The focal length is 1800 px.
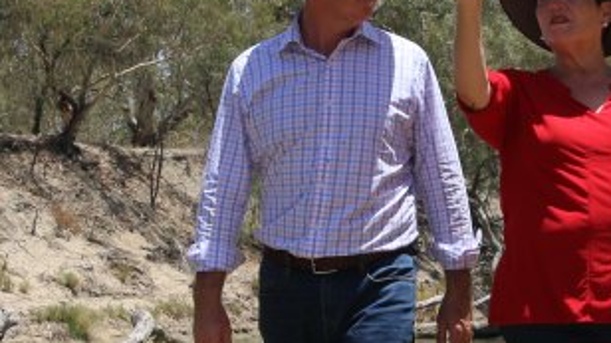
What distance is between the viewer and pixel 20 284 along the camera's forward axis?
25.4 meters

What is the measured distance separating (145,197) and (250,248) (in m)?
2.80

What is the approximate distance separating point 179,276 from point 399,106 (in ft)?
79.5

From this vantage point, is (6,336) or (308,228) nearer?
(308,228)

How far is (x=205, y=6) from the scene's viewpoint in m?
32.0

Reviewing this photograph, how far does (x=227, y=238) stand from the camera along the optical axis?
5.14 meters

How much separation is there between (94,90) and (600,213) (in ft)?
93.9

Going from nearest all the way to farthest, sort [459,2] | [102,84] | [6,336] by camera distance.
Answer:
[459,2]
[6,336]
[102,84]

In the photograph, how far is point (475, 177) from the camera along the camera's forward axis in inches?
1363

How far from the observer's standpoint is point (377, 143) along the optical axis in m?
5.01

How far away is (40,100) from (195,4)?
141 inches

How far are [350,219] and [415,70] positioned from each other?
1.66 ft

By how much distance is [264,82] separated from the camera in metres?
5.12

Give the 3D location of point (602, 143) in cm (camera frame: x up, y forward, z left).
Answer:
(8, 495, -82)

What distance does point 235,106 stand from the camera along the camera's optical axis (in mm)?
5182

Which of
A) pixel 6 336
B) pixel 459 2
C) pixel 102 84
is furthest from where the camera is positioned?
pixel 102 84

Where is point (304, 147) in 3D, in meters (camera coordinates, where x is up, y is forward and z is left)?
(0.07, 5.03, 0.00)

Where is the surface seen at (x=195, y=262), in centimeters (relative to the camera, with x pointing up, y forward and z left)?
(-26, 511, 31)

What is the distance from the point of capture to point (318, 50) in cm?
515

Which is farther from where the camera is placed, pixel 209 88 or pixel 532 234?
pixel 209 88

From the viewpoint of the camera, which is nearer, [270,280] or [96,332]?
[270,280]

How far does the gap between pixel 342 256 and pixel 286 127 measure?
0.41m

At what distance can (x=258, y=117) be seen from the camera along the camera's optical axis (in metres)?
5.13
